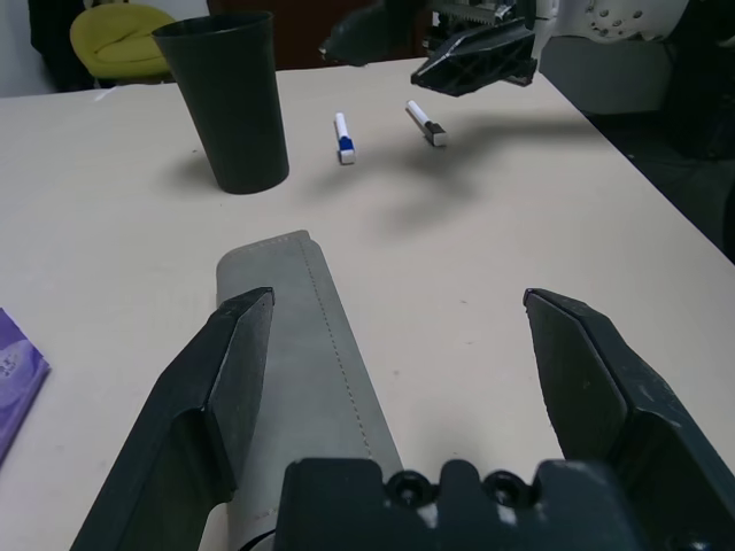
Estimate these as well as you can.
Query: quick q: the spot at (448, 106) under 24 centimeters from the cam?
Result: no
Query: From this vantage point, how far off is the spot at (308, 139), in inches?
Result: 16.8 inches
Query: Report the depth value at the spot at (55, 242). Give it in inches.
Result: 12.7 inches
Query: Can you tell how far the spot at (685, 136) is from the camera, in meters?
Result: 1.780 meters
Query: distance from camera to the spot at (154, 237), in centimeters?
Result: 31.4 centimeters
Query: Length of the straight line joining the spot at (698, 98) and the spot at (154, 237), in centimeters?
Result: 206.8 centimeters
